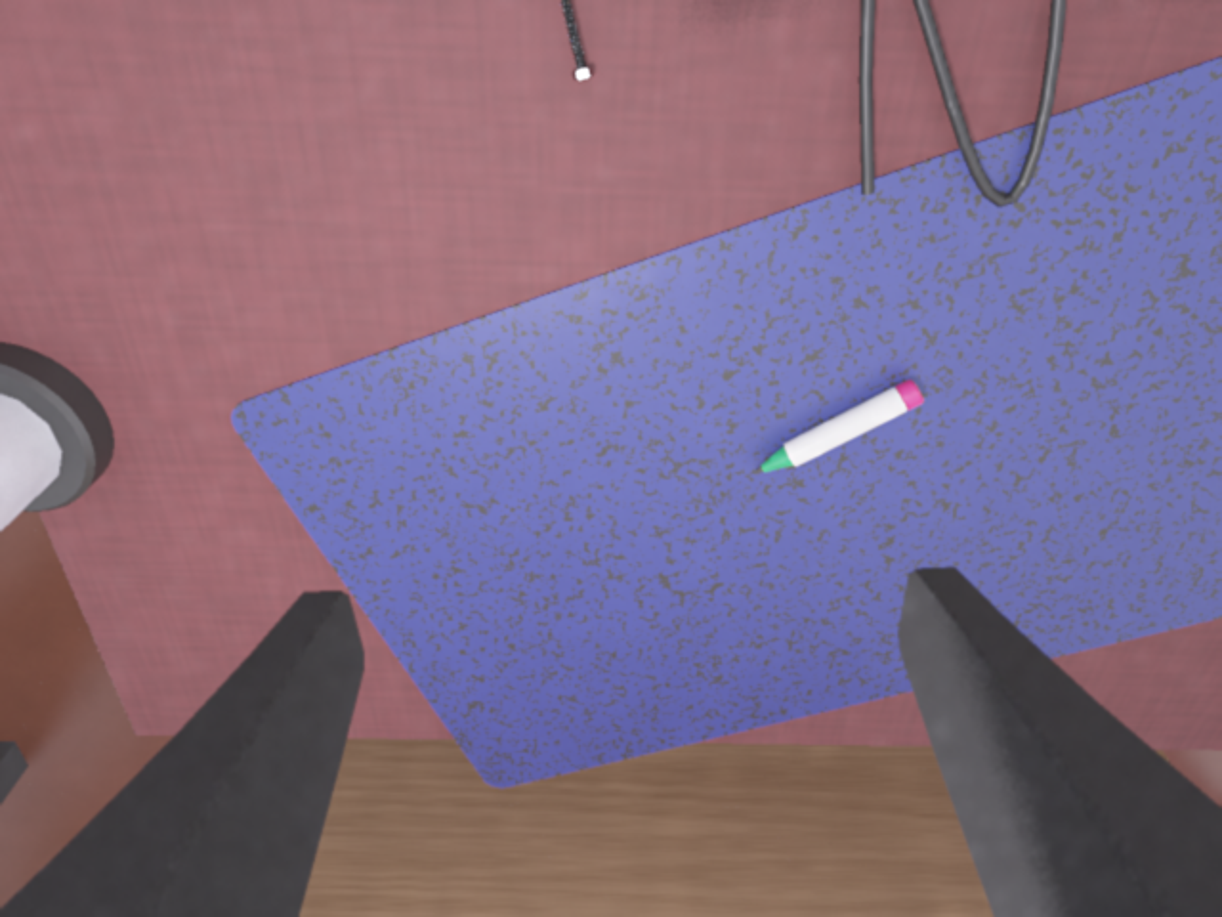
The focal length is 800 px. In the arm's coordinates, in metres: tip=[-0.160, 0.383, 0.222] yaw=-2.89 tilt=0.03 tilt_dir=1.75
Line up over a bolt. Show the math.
Bolt: pixel (575, 44)
Where the gripper would land: (611, 162)
Error right in the image ≈ -0.013 m
Error up in the image ≈ 0.047 m
Image right, in the arm's axes = (cos(yaw), sin(yaw)) = (cos(-2.89), sin(-2.89)) = (-0.969, -0.249)
Image up, in the arm's axes = (-sin(yaw), cos(yaw)) = (0.249, -0.969)
Move = error right × image right + error up × image up = -0.013 × (-0.969, -0.249) + 0.047 × (0.249, -0.969) = (0.024, -0.042) m
New position = tip + move = (-0.160, 0.383) + (0.024, -0.042) = (-0.136, 0.341) m
Length of the move = √(0.024² + (-0.042)²) = 0.048 m
Lined up before moving (within 0.02 m)? 0.048 ≥ 0.02, so no
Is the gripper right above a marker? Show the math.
Marker: pixel (844, 426)
Where the gripper would land: (611, 162)
Error right in the image ≈ 0.113 m
Error up in the image ≈ -0.131 m
Image right, in the arm's axes = (cos(yaw), sin(yaw)) = (cos(-2.89), sin(-2.89)) = (-0.969, -0.249)
Image up, in the arm's axes = (-sin(yaw), cos(yaw)) = (0.249, -0.969)
Move = error right × image right + error up × image up = 0.113 × (-0.969, -0.249) + (-0.131) × (0.249, -0.969) = (-0.142, 0.099) m
New position = tip + move = (-0.160, 0.383) + (-0.142, 0.099) = (-0.302, 0.482) m
Length of the move = √((-0.142)² + 0.099²) = 0.173 m
Lined up (within 0.02 m)? 0.173 ≥ 0.02, so no
